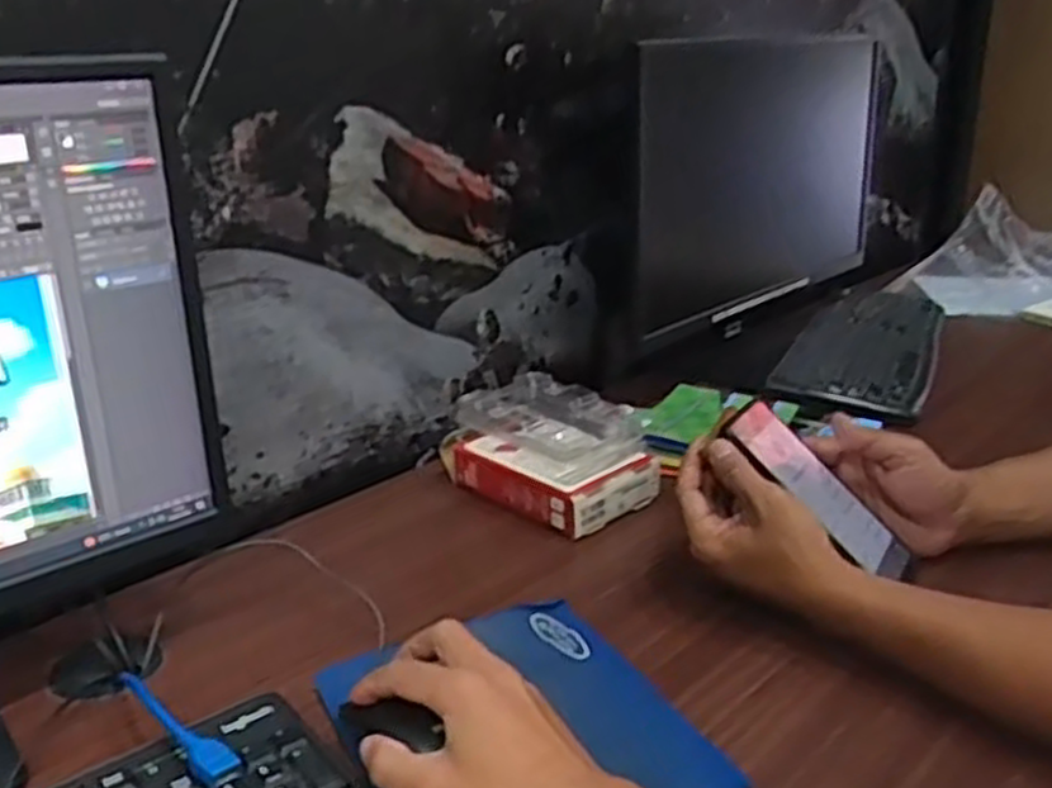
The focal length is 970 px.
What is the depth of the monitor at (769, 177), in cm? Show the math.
Edges: (661, 40), (661, 348)
Real size ≈ 36.4 cm
Size in pixels = 348 - 40 = 308 px
Distance from the camera = focal length * real size / size in pixels = 970 * 36.4 / 308 = 114.6 cm
